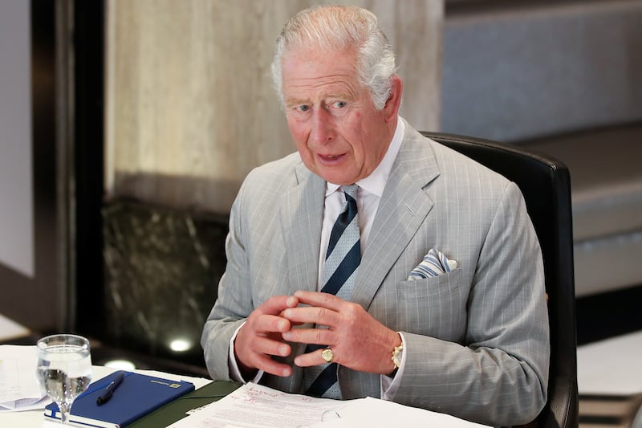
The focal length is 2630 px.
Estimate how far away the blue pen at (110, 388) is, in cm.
369.8
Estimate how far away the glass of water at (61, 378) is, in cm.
358.2
